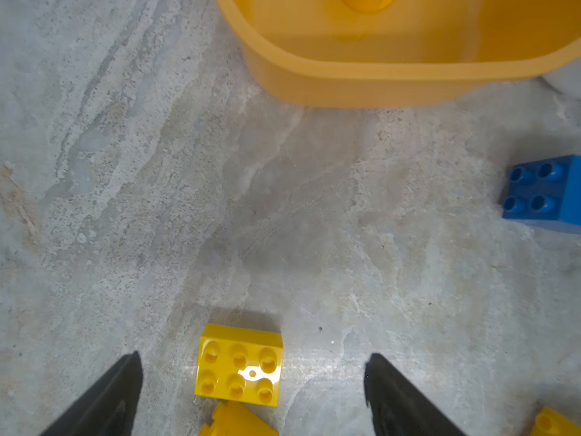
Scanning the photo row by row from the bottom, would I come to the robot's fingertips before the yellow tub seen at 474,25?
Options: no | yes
yes
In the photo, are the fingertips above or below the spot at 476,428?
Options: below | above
above
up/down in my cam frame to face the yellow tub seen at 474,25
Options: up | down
up
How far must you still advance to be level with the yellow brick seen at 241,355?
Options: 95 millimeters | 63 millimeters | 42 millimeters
42 millimeters
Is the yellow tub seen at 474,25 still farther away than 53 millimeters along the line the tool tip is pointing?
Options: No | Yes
Yes
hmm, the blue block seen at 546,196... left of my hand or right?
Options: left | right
right
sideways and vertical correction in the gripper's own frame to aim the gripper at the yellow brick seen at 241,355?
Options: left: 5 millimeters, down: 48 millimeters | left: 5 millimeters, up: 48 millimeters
left: 5 millimeters, down: 48 millimeters
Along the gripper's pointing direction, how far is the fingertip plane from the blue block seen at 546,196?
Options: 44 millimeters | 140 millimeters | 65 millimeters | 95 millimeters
65 millimeters
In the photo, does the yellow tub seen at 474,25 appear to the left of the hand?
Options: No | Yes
No
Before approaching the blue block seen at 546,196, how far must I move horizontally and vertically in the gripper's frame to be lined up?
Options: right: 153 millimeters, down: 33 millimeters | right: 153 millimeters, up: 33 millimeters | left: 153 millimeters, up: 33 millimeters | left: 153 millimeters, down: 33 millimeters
right: 153 millimeters, up: 33 millimeters
